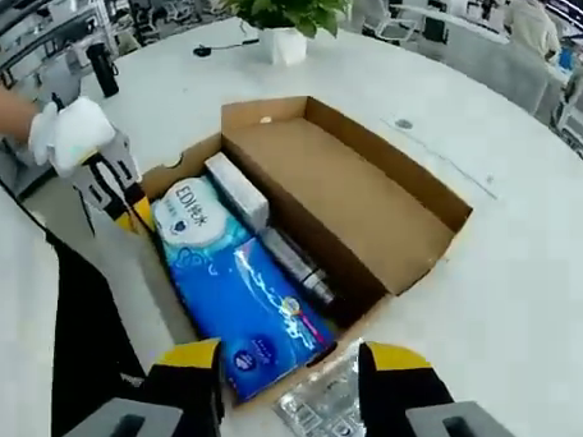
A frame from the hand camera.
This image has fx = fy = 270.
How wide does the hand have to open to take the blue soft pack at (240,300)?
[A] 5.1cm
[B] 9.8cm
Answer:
[B] 9.8cm
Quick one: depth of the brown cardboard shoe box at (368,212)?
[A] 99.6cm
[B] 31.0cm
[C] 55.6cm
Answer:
[B] 31.0cm
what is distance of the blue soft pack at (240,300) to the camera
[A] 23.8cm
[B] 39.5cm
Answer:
[A] 23.8cm
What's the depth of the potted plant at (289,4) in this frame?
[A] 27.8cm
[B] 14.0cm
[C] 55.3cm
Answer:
[C] 55.3cm
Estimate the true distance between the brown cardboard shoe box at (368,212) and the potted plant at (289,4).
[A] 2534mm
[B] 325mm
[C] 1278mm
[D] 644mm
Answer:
[D] 644mm
